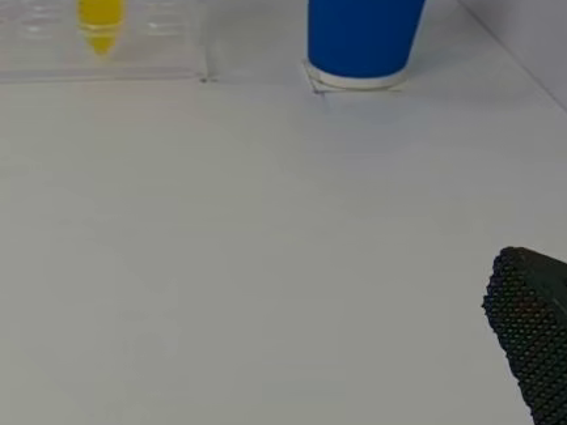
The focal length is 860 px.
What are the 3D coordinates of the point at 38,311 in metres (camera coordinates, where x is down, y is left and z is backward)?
(0.039, 0.098, -0.331)

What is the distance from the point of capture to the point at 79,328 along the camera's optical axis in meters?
0.32

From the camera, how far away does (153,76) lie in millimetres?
533

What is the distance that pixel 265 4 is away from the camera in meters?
0.66

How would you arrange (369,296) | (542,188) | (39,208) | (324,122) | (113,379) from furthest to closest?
(324,122) → (542,188) → (39,208) → (369,296) → (113,379)

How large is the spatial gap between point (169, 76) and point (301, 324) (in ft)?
0.81

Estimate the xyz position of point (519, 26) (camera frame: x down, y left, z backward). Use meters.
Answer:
(-0.112, -0.140, -0.587)

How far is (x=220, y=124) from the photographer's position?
0.48 metres

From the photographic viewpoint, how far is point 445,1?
67.7 cm

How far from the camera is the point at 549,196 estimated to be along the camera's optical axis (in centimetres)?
44.3

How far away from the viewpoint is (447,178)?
0.45m

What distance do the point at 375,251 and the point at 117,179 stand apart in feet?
0.43

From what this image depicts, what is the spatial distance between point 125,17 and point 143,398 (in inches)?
12.01

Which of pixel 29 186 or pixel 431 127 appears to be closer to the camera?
pixel 29 186

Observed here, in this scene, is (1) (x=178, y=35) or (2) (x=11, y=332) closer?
(2) (x=11, y=332)

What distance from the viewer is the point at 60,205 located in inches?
15.80

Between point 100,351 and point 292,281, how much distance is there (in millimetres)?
91

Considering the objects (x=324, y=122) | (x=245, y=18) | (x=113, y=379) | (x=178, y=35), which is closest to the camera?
(x=113, y=379)

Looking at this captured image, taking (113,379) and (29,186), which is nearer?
(113,379)

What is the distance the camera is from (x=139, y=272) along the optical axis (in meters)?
0.36

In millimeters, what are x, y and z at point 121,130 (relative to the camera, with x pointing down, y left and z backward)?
(-46, 90, -473)

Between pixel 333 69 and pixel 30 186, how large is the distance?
0.666 feet

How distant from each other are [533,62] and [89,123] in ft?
0.89
